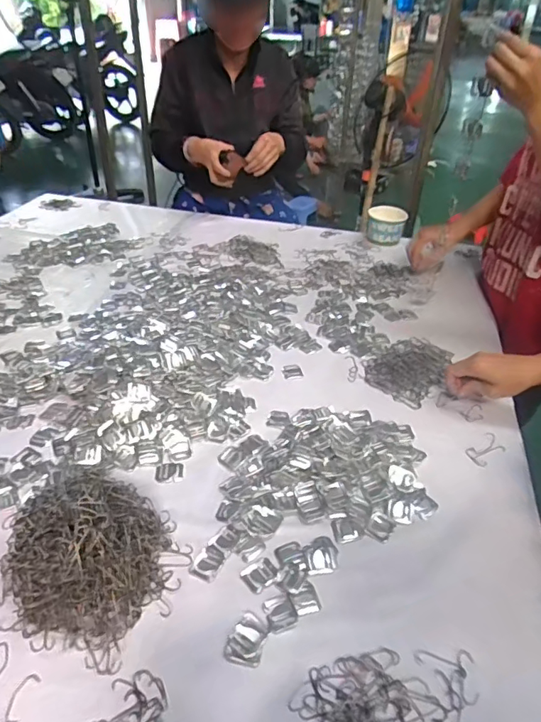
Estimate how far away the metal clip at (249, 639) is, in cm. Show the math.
Opposite edges: (253, 613), (237, 664)
Real span ≈ 5.3 cm
Span in pixels = √((253 − 237)² + (664 − 613)²) = 53 px
Focal length ≈ 510 px
Distance = focal length × real span / span in pixels = 510 × 5.3 / 53 = 51.0 cm
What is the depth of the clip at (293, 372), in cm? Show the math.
Opposite edges: (282, 373), (302, 370)
Real span ≈ 3.4 cm
Span in pixels = √((302 − 282)² + (373 − 370)²) = 20 px
Distance = focal length × real span / span in pixels = 510 × 3.4 / 20 = 86.7 cm
